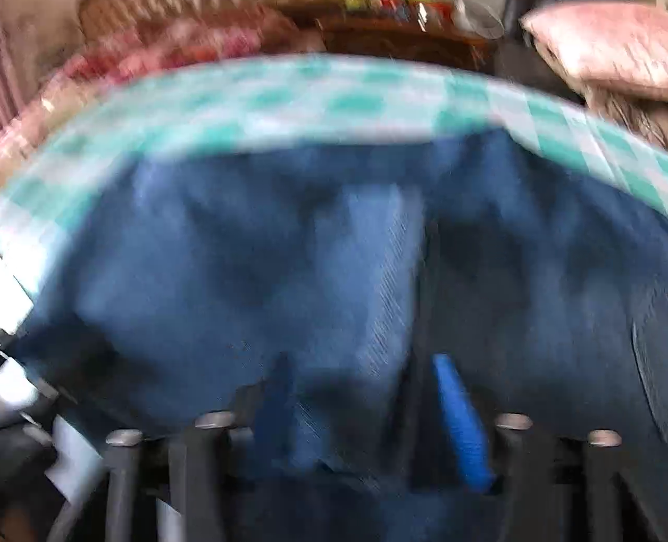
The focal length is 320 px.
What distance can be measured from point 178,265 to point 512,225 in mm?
203

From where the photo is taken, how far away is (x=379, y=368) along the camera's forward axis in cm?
13.0

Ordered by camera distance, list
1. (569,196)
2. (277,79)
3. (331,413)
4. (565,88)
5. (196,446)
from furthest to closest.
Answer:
(565,88)
(277,79)
(569,196)
(331,413)
(196,446)

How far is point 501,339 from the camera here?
0.449ft

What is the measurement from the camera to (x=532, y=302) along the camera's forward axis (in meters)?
0.145

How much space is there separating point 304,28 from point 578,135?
1325 millimetres

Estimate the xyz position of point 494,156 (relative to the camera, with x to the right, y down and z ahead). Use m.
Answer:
(0.117, -0.087, 0.206)

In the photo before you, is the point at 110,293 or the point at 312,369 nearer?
the point at 312,369

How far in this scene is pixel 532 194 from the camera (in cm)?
18.4

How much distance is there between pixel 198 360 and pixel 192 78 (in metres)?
0.583

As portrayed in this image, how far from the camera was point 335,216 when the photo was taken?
190 mm

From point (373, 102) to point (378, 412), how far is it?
0.325 meters

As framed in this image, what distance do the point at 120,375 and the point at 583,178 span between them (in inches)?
13.69

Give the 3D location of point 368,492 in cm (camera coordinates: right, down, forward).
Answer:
(1.2, 8.9, 10.6)

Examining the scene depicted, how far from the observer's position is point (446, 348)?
137mm

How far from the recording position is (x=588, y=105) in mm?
443

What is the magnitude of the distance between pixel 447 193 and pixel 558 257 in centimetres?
8.3

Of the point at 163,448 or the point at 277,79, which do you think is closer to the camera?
the point at 163,448

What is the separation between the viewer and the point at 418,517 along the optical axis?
97mm

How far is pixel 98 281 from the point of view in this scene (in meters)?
0.180

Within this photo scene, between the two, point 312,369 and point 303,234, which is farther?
point 303,234

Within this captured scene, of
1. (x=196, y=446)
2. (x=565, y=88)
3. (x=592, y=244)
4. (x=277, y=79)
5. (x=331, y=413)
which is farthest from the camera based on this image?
(x=565, y=88)

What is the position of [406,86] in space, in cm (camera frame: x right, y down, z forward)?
(8.8, -24.2, 36.1)
